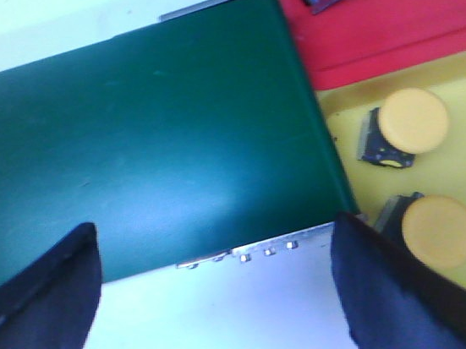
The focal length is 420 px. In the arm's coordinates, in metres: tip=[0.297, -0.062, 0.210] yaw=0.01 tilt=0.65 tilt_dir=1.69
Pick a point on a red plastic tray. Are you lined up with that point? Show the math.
Red plastic tray: at (413, 11)
Going straight down, the gripper lands at: (240, 255)
Gap right in the image ≈ 0.141 m
Gap up in the image ≈ 0.182 m
Image right, in the arm's axes = (cos(yaw), sin(yaw)) = (cos(0.01), sin(0.01)) = (1.000, 0.010)
Image up, in the arm's axes = (-sin(yaw), cos(yaw)) = (-0.010, 1.000)
Move = gap right × image right + gap up × image up = 0.141 × (1.000, 0.010) + 0.182 × (-0.010, 1.000) = (0.139, 0.183) m
Target = tip + move = (0.297, -0.062) + (0.139, 0.183) = (0.436, 0.121) m
Distance to move = √(0.139² + 0.183²) = 0.230 m
Lined up (within 0.02 m)? 0.230 ≥ 0.02, so no
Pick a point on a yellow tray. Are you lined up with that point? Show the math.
Yellow tray: at (449, 171)
Going straight down, the gripper lands at: (240, 255)
Gap right in the image ≈ 0.150 m
Gap up in the image ≈ 0.057 m
Image right, in the arm's axes = (cos(yaw), sin(yaw)) = (cos(0.01), sin(0.01)) = (1.000, 0.010)
Image up, in the arm's axes = (-sin(yaw), cos(yaw)) = (-0.010, 1.000)
Move = gap right × image right + gap up × image up = 0.150 × (1.000, 0.010) + 0.057 × (-0.010, 1.000) = (0.149, 0.059) m
Target = tip + move = (0.297, -0.062) + (0.149, 0.059) = (0.446, -0.003) m
Distance to move = √(0.149² + 0.059²) = 0.160 m
Lined up (within 0.02 m)? 0.160 ≥ 0.02, so no
